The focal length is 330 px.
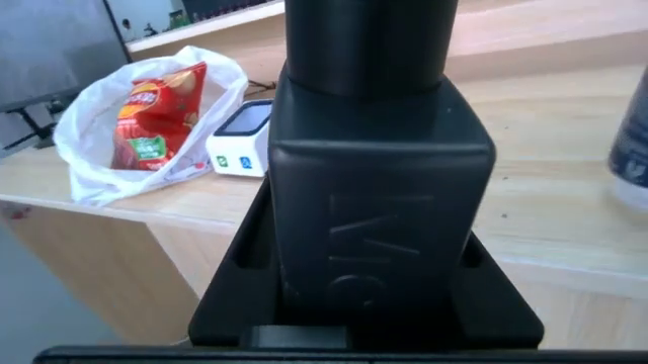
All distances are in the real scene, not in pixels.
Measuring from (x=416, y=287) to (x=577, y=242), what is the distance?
22.7 cm

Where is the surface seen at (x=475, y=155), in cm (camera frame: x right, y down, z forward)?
(2.4, -0.4, 5.3)

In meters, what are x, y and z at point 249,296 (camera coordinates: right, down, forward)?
(-0.016, 0.025, 0.073)

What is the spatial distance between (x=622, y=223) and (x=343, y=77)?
27.4 centimetres

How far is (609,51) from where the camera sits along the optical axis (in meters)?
0.444

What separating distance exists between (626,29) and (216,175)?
0.624m

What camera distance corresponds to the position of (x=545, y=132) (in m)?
0.343

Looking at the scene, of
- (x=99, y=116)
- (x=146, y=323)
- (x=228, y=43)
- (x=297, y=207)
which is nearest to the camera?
(x=297, y=207)

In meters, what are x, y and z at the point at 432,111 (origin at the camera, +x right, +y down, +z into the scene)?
(0.020, -0.013, 0.060)

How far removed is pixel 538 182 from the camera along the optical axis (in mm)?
290

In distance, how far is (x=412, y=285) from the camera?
0.070m

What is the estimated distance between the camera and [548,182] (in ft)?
0.940

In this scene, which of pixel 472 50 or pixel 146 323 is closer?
pixel 472 50

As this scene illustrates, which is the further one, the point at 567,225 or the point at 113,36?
the point at 113,36

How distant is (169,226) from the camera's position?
448 millimetres

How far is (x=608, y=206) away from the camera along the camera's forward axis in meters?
0.248

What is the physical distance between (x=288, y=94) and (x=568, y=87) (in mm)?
464

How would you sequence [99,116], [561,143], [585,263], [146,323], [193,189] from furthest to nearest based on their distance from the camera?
[146,323]
[99,116]
[193,189]
[561,143]
[585,263]

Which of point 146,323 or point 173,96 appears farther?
point 146,323

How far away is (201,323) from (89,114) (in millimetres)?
621

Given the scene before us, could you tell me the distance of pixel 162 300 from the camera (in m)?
1.355

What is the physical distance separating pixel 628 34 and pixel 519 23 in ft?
0.451

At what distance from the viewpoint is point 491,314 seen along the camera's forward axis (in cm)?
7.0
